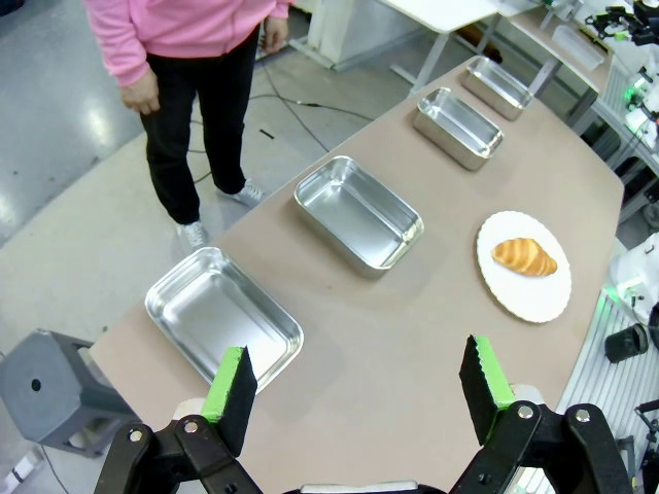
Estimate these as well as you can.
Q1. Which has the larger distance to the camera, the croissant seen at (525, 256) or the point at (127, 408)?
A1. point at (127, 408)

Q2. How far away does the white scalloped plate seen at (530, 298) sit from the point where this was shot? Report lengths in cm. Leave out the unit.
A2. 59.3

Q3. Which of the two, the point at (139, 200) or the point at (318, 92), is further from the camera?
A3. point at (318, 92)

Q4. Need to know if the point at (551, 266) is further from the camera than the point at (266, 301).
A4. Yes

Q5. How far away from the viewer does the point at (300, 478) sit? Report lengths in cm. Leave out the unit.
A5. 41.3

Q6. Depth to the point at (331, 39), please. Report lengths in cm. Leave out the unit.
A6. 200.5

